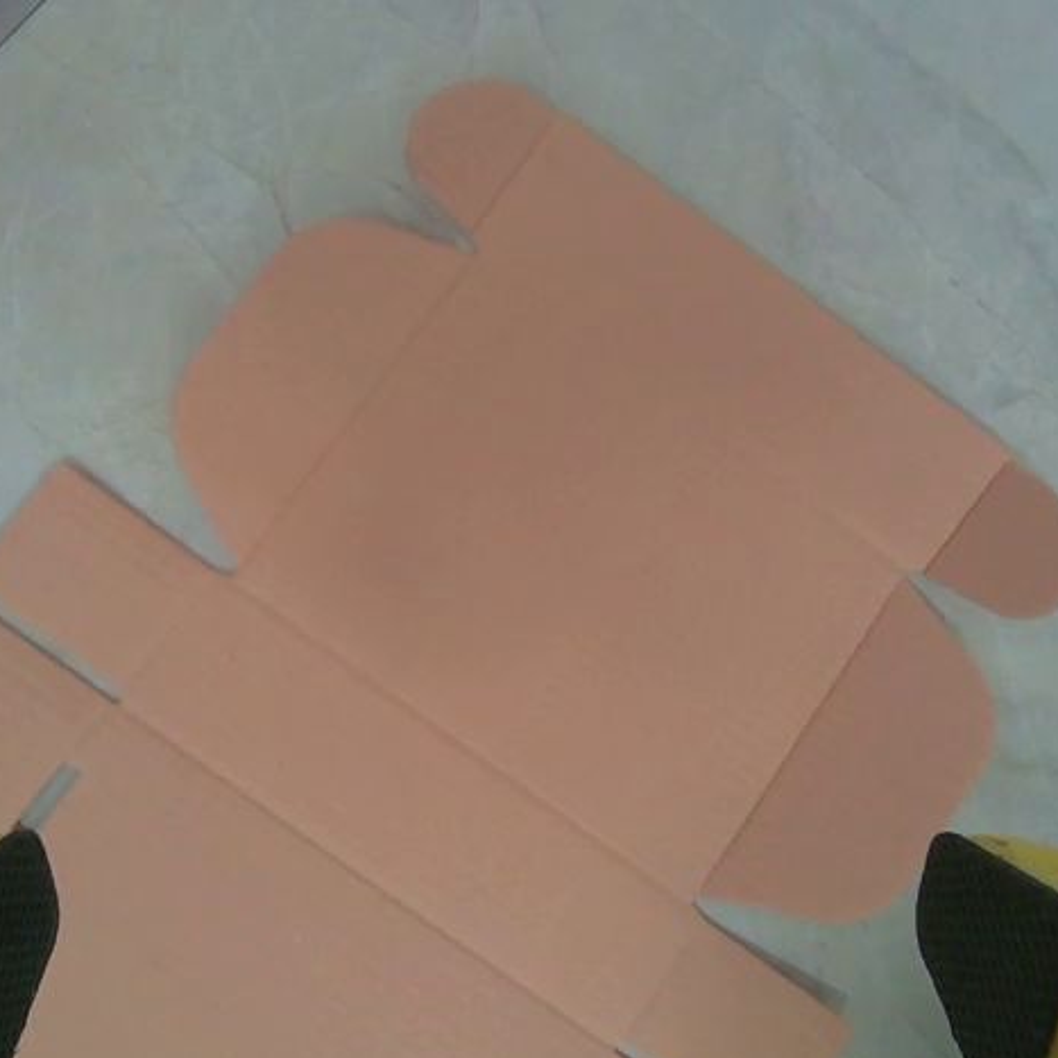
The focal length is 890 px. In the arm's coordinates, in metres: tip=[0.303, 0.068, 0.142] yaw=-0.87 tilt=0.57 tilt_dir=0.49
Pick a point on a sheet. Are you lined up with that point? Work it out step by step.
Sheet: pixel (581, 522)
Where the gripper would land: (412, 744)
Offset right in the image ≈ 0.042 m
Offset up in the image ≈ 0.055 m
Image right, in the arm's axes = (cos(yaw), sin(yaw)) = (cos(-0.87), sin(-0.87)) = (0.645, -0.764)
Image up, in the arm's axes = (-sin(yaw), cos(yaw)) = (0.764, 0.645)
Move = offset right × image right + offset up × image up = 0.042 × (0.645, -0.764) + 0.055 × (0.764, 0.645) = (0.069, 0.003) m
Goal = tip + move = (0.303, 0.068) + (0.069, 0.003) = (0.372, 0.071) m
Length of the move = √(0.069² + 0.003²) = 0.069 m
Lined up (within 0.02 m)? 0.069 ≥ 0.02, so no
